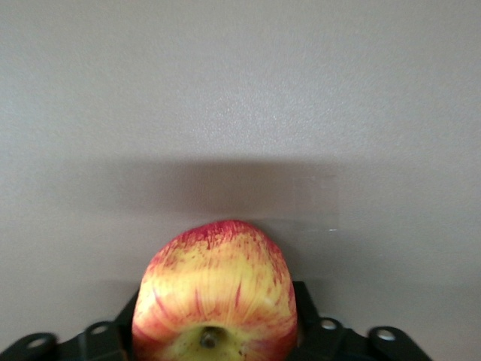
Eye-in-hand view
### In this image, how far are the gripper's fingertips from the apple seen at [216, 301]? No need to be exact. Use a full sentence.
The apple seen at [216, 301] sits 7 centimeters from the gripper's fingertips.

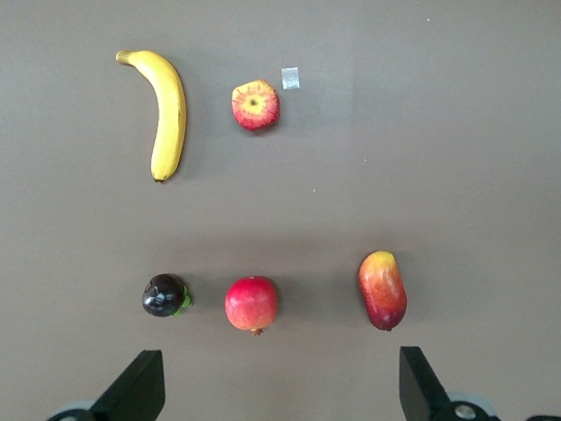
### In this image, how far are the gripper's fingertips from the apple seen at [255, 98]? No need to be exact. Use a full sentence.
The apple seen at [255, 98] sits 43 centimeters from the gripper's fingertips.

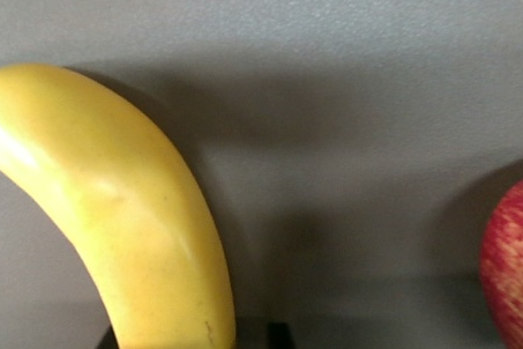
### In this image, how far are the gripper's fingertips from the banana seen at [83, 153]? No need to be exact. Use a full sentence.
The banana seen at [83, 153] sits 9 centimeters from the gripper's fingertips.

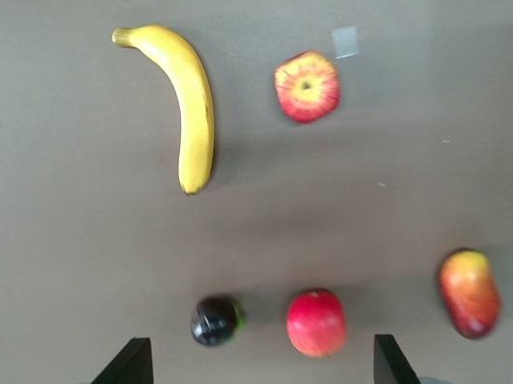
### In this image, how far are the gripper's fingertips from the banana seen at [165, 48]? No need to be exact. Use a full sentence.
The banana seen at [165, 48] sits 33 centimeters from the gripper's fingertips.

